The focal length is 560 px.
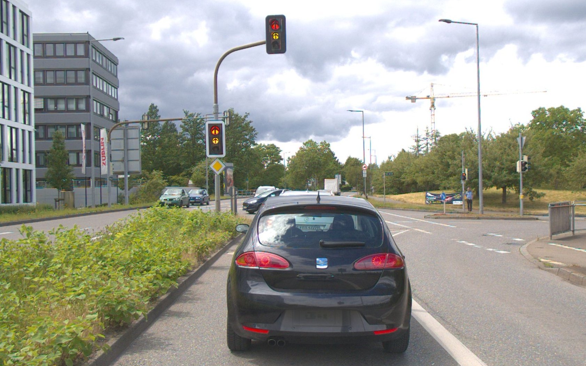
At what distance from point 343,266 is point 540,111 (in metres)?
67.7

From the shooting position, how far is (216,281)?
934 cm

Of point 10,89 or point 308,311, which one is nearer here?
point 308,311

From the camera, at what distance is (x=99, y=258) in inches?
299

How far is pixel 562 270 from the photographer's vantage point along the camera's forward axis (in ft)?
33.6

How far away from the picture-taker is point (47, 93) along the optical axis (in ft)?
237

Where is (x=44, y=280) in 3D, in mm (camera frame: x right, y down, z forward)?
(-3138, 1175, 7129)

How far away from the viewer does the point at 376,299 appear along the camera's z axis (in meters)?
4.76

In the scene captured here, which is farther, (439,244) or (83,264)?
(439,244)

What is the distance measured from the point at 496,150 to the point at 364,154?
71.8 ft

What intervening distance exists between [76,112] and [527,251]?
225 ft

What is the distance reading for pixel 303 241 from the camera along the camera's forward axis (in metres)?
5.32

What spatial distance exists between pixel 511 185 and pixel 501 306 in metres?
45.6

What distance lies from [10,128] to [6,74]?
4440 millimetres

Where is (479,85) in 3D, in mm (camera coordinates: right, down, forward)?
(10375, -5170, 31156)

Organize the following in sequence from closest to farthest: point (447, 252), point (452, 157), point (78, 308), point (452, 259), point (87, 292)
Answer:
point (78, 308)
point (87, 292)
point (452, 259)
point (447, 252)
point (452, 157)

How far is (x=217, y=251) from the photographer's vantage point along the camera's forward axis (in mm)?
12592

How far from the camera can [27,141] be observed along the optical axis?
52983mm

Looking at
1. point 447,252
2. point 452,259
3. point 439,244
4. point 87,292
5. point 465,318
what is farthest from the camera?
point 439,244

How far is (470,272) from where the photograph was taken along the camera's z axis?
419 inches

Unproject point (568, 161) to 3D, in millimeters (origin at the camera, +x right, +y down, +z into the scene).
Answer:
(25323, -1867, 51279)

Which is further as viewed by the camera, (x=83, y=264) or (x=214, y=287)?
(x=214, y=287)

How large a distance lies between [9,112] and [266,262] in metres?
52.0
